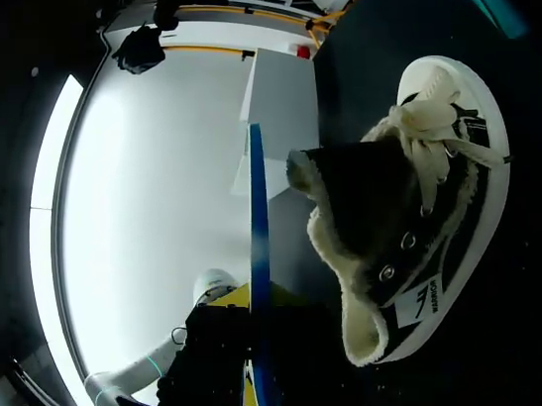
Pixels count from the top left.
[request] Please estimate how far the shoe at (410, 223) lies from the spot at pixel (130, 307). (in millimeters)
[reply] 1960 millimeters.
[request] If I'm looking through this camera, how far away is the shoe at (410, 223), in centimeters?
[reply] 8.5 centimeters.
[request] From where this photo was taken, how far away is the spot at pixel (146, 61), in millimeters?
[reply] 959 millimeters.
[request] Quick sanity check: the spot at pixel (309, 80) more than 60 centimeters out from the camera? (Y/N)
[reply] N.
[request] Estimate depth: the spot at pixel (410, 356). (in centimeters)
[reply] 11.9 centimeters.
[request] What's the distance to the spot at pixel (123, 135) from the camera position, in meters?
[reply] 1.440 meters.
